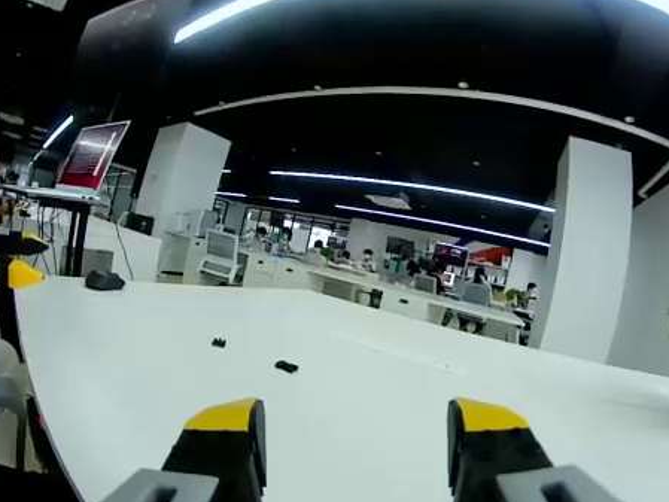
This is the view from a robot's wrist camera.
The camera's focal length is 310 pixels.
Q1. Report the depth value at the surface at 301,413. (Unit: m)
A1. 0.30 m from the camera.

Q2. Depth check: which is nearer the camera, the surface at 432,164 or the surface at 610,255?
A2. The surface at 610,255, it seems.

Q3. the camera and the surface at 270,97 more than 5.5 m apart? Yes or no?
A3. no

